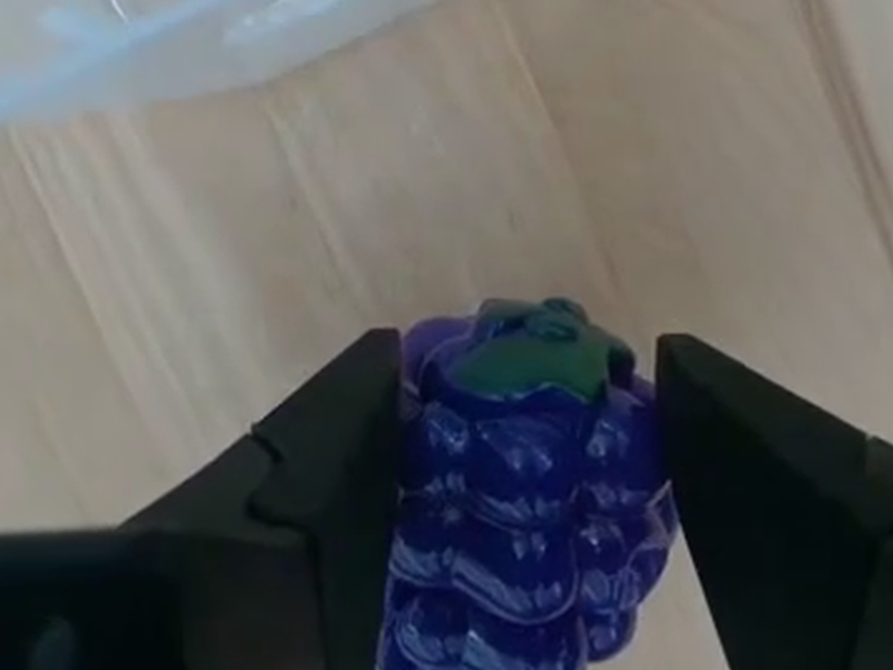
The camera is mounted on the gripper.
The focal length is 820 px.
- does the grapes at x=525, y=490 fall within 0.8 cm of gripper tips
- no
